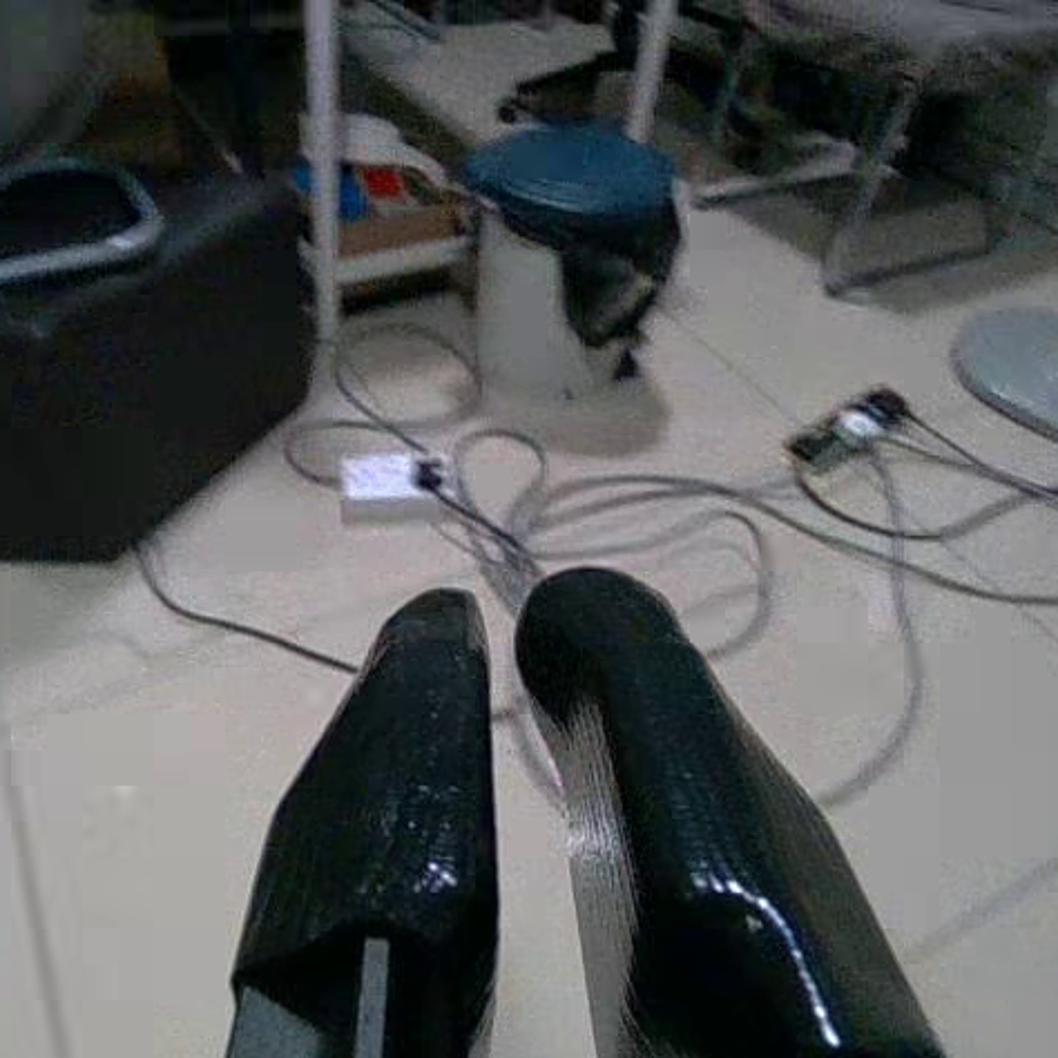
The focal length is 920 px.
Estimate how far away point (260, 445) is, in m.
1.213
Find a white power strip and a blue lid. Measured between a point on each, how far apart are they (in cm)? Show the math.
White power strip: pixel (382, 485), depth: about 111.6 cm
Blue lid: pixel (581, 179), depth: about 110.8 cm
Offset across the image: about 44.1 cm
Depth offset = 111.6 - 110.8 = 0.8 cm
Total distance = sqrt(offset across the image^2 + depth offset^2) = sqrt(44.1^2 + 0.8^2) = 44.1 cm
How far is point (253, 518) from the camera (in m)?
1.113
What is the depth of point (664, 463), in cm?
123.8
